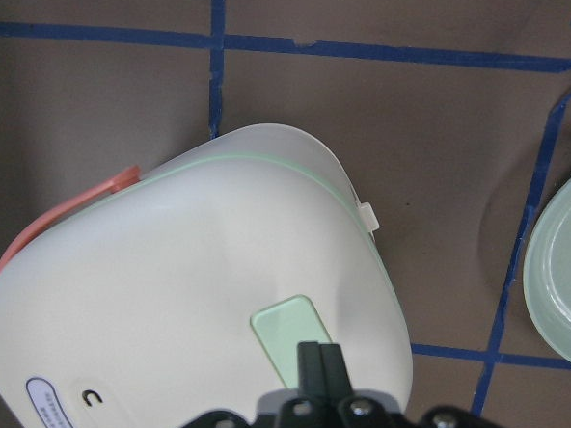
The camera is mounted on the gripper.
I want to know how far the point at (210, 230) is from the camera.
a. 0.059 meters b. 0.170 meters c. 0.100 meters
b.
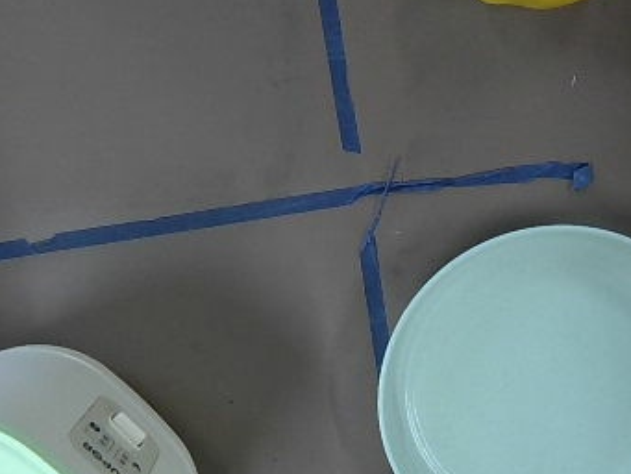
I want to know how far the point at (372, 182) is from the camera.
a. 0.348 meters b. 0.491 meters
b.
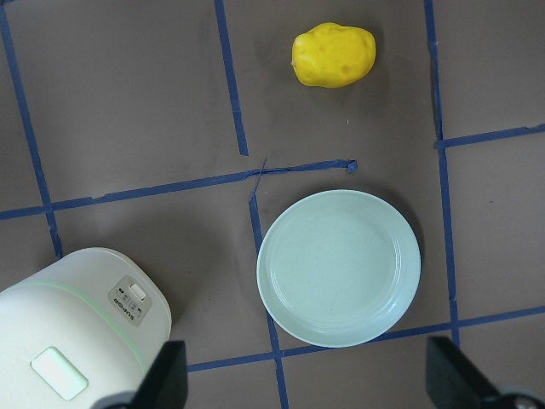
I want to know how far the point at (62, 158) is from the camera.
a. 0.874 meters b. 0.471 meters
b.
